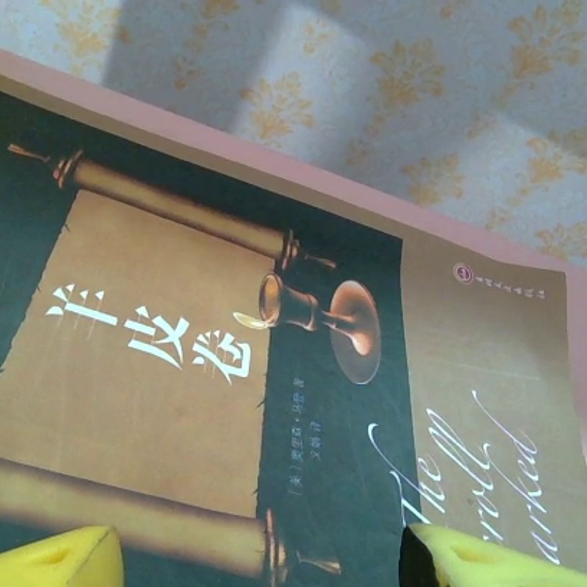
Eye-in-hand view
Q: If this photo were cut into a left photo and a right photo, which one, left or right, would the wallpaper near <558, 125> mostly fit into? Answer in JSON.
A: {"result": "right"}
Q: Would the centre of the photo get closer to the book near <75, 327> if the book near <75, 327> were nudged slightly leftward? Answer in JSON.
A: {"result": "no"}
Q: Would a stick that only spans the distance from the camera to the book near <75, 327> be long enough to touch the wallpaper near <558, 125> from the camera? Answer in JSON.
A: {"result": "no"}
Q: For an observer way out past the wallpaper near <558, 125> and the book near <75, 327>, facing the camera, which would be the background object, the book near <75, 327> or the wallpaper near <558, 125>? Answer in JSON.
A: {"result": "the book"}
Q: When adding a border on one side to centre the wallpaper near <558, 125>, which side is left without a border, left or right? Answer in JSON.
A: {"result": "left"}
